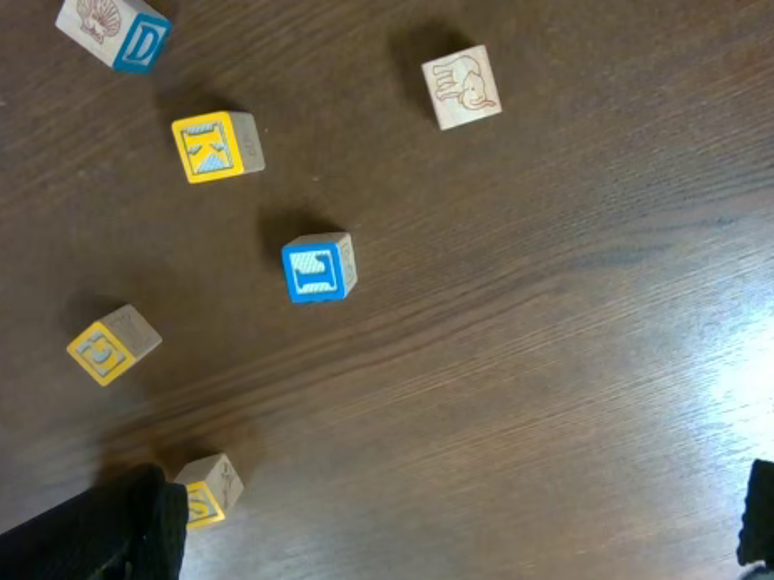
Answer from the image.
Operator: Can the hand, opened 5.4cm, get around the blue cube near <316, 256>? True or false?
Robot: true
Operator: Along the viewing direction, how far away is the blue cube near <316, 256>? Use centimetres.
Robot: The blue cube near <316, 256> sits about 27.8cm away.
